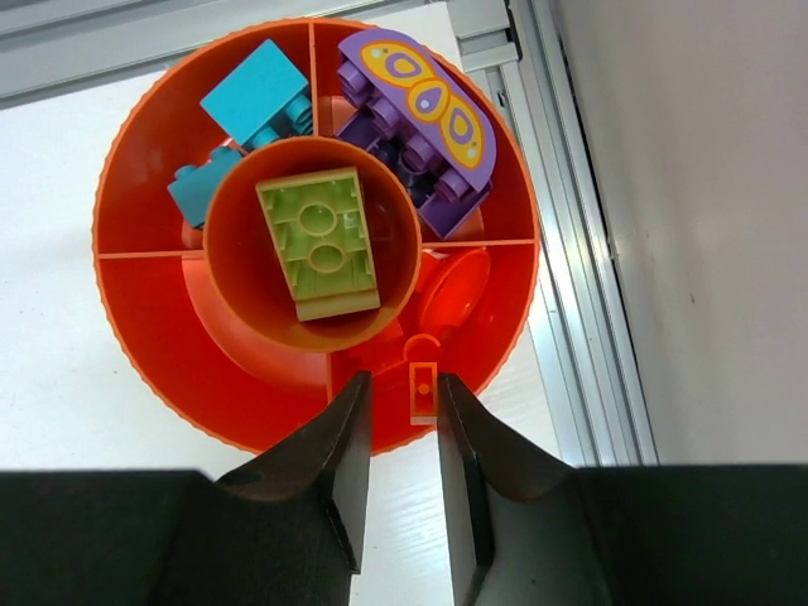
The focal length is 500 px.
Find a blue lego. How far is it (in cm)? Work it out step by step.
Location: (259, 104)
Edge pixels: (232, 138), (302, 73)
Apparent size = √((302 − 232)² + (138 − 73)²) = 96 px
True size ≈ 3.1 cm
Depth = focal length × true size ÷ apparent size = 500 × 3.1 ÷ 96 = 16.1 cm
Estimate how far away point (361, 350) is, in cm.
19.1
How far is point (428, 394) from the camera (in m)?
0.148
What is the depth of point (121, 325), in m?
0.164
